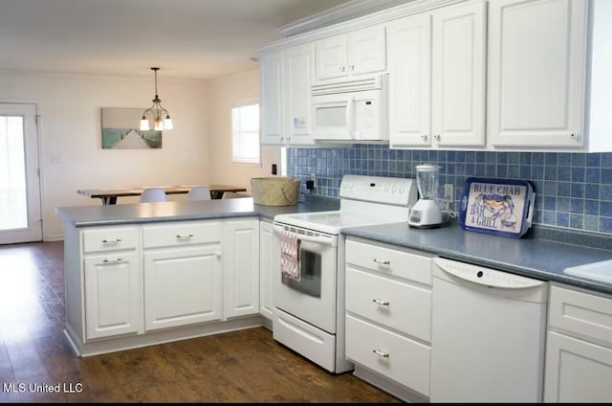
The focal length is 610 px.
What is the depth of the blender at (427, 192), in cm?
328.3
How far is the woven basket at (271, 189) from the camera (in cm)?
444.5
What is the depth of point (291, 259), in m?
3.627
